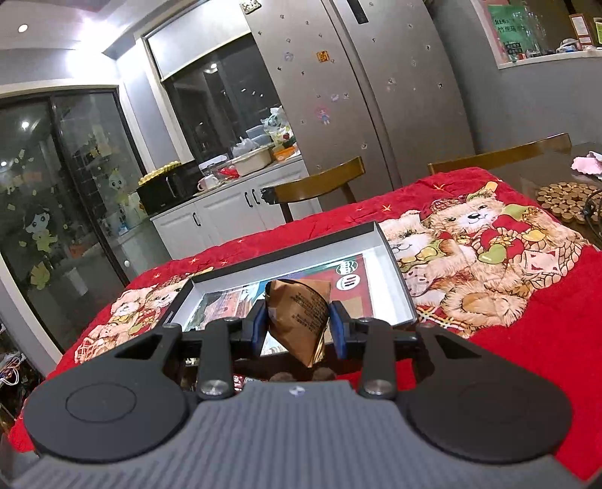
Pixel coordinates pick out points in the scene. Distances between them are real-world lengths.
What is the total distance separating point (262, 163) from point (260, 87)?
2.259 feet

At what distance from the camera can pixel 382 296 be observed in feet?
0.943

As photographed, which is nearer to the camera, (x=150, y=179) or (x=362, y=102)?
(x=362, y=102)

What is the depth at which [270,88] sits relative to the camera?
198.3 cm

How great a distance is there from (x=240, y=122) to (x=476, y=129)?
1747mm

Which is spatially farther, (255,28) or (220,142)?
(220,142)

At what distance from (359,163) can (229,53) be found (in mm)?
1688

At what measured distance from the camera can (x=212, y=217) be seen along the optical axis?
197.7 centimetres

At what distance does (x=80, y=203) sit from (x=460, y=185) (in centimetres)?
213.5

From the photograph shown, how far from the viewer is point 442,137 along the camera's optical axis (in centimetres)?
123.4

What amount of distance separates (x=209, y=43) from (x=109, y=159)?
1.265m

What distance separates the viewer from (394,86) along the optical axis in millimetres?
1175

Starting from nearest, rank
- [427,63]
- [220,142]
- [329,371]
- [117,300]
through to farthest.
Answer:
[329,371] < [117,300] < [427,63] < [220,142]

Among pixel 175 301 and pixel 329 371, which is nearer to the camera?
pixel 329 371

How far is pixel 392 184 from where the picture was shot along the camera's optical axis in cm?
138.2

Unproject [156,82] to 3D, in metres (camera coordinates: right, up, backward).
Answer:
(-1.244, 1.372, -1.960)

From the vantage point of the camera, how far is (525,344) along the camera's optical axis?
15.7 centimetres

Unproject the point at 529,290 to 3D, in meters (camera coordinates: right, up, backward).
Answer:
(0.222, -0.050, -0.197)

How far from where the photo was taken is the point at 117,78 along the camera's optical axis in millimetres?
1912

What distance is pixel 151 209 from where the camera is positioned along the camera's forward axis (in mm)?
2047

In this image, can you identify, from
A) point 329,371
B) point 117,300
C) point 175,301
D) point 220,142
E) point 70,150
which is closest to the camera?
point 329,371

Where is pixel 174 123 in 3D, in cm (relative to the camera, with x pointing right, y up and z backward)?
(-107.5, 100.5, -213.8)

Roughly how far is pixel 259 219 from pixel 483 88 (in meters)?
1.607
